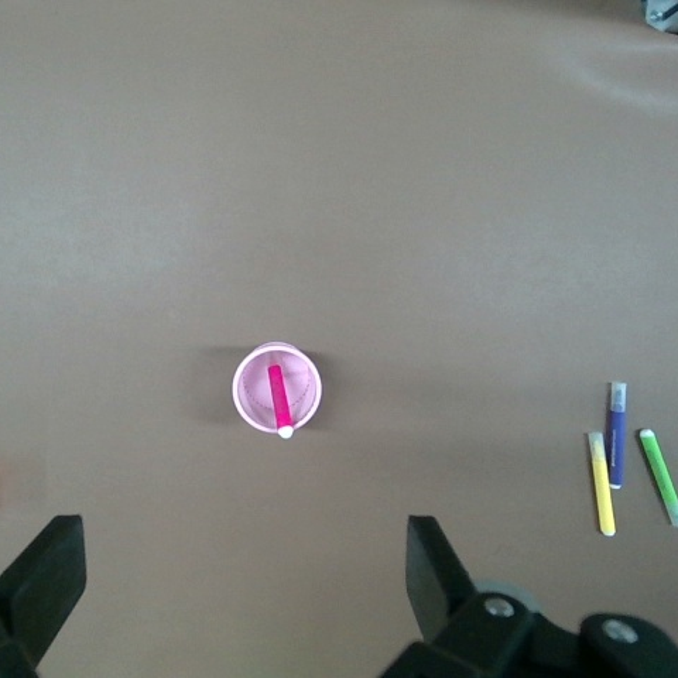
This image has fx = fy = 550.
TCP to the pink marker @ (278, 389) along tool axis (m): 0.408
